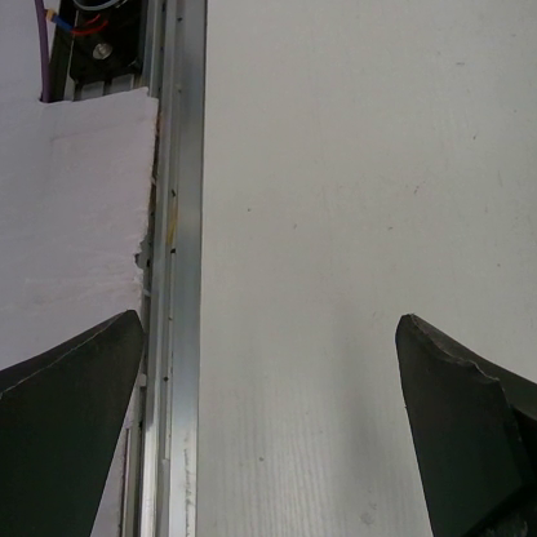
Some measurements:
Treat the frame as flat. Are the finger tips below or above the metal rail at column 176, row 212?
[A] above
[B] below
[B]
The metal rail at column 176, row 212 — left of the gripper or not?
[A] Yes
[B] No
[A]
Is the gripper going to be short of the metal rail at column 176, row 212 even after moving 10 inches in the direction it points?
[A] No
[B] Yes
[A]
